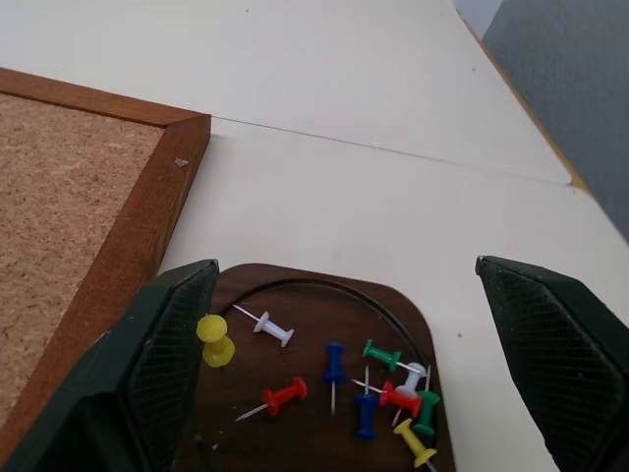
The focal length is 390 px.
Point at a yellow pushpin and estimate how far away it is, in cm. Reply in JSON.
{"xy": [219, 348], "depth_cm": 9.1}
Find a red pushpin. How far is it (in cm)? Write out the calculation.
Position in the image: (273, 400)
Edges: (244, 418), (304, 382)
Size in pixels = √((304 - 244)² + (418 - 382)²) = 70 px
True size ≈ 2.3 cm
Depth = focal length · true size / size in pixels = 390 · 2.3 / 70 = 12.8 cm
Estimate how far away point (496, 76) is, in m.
0.395
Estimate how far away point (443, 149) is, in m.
0.274
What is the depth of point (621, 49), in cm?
40.7
